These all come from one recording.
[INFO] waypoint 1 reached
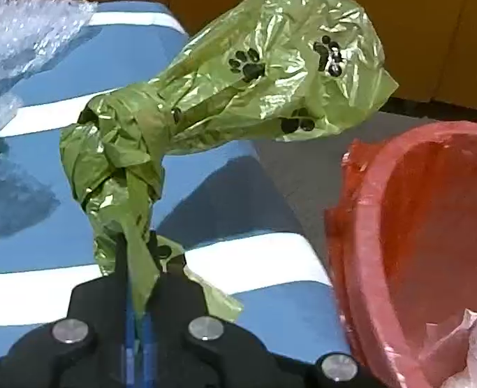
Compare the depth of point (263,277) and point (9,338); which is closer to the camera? point (9,338)
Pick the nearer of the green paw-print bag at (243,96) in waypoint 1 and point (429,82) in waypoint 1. the green paw-print bag at (243,96) in waypoint 1
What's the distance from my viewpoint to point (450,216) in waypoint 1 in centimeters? 35.5 centimeters
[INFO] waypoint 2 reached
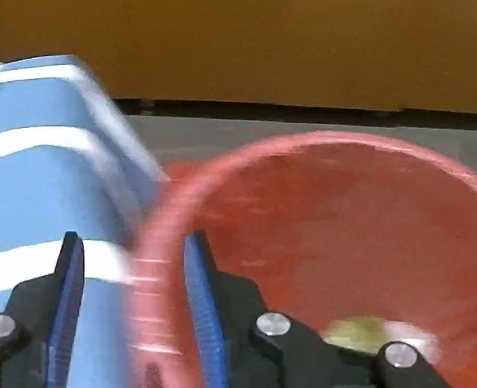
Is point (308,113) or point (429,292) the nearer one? point (429,292)
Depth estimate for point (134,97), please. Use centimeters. 118.4 centimeters
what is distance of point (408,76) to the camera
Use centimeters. 108.7 centimeters
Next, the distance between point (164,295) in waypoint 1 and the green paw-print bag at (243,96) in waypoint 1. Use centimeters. 7.6 centimeters
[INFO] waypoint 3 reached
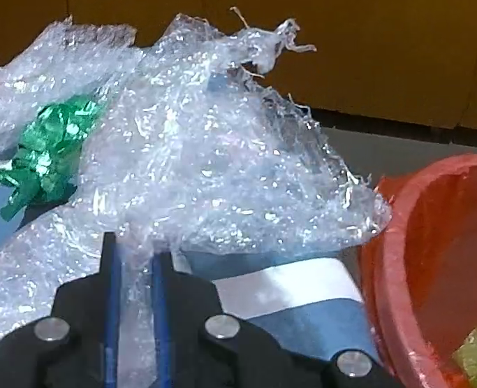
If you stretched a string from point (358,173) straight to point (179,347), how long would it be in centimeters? 107.8 centimeters
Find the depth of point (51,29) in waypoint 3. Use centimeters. 38.3 centimeters
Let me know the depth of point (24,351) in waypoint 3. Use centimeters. 6.8 centimeters
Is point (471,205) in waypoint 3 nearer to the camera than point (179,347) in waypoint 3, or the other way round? point (179,347) in waypoint 3
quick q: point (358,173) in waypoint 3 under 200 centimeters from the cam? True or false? true
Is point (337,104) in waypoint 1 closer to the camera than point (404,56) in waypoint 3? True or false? true
